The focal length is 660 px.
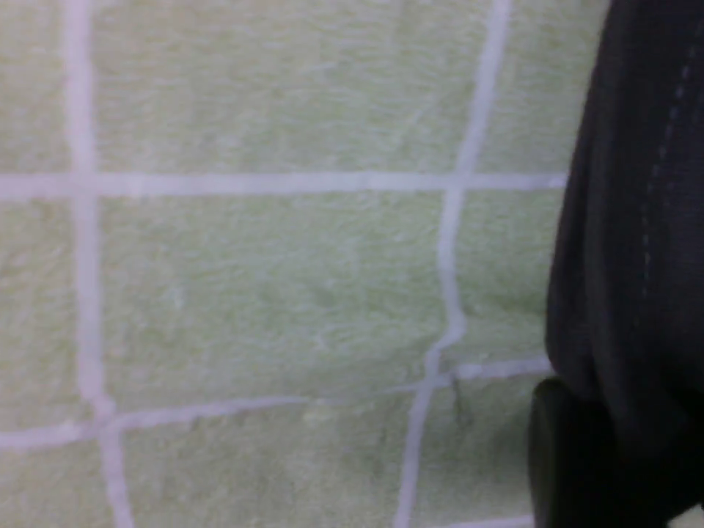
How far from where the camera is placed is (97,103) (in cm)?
7.9

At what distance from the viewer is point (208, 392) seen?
4.03 inches

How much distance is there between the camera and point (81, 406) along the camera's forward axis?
0.099m

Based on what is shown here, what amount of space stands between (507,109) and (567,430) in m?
0.048

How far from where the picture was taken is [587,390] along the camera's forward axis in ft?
0.361

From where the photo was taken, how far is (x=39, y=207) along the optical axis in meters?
0.084

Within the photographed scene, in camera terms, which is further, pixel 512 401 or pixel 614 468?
pixel 512 401

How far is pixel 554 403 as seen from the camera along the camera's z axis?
105 millimetres

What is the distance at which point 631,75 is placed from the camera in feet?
0.303

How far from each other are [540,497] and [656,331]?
0.111ft

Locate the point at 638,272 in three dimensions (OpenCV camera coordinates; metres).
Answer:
(0.046, 0.001, 0.105)

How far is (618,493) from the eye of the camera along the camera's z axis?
0.275 ft

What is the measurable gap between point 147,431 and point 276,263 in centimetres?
3.4

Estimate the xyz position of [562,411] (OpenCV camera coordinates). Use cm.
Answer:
(3.3, 2.3, 10.2)

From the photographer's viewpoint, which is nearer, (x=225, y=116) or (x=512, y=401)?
(x=225, y=116)

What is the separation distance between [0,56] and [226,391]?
0.177ft

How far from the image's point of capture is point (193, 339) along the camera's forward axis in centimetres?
9.7

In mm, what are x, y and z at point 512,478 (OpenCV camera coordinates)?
(31, 42, 127)

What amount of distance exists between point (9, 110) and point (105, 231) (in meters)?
0.017

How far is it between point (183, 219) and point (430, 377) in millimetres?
48
